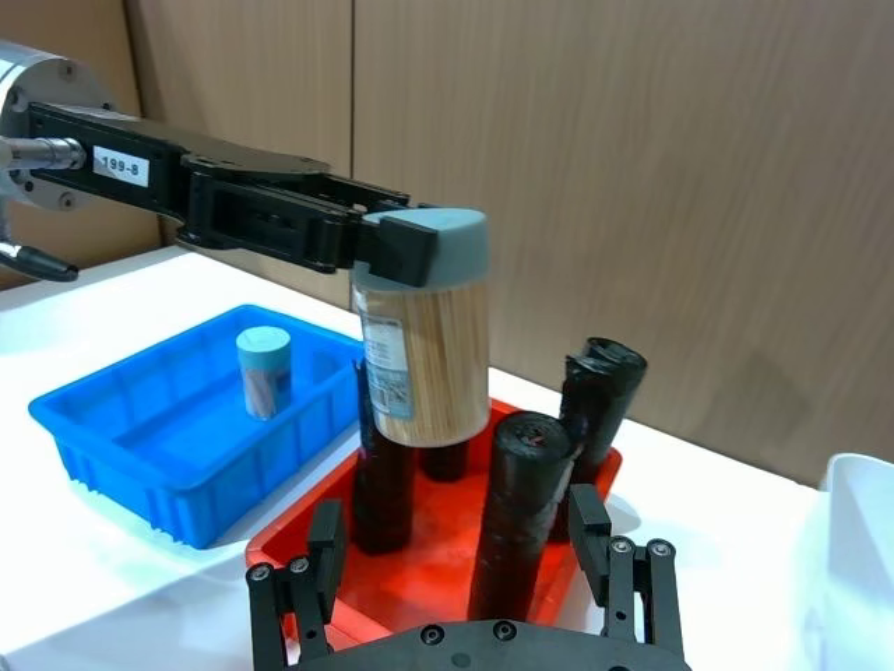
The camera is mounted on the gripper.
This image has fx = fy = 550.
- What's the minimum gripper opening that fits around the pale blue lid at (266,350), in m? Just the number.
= 0.046
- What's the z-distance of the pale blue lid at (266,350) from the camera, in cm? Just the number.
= 50.8
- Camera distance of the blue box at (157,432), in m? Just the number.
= 0.516
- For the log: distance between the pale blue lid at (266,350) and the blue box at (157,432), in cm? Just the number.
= 13.2
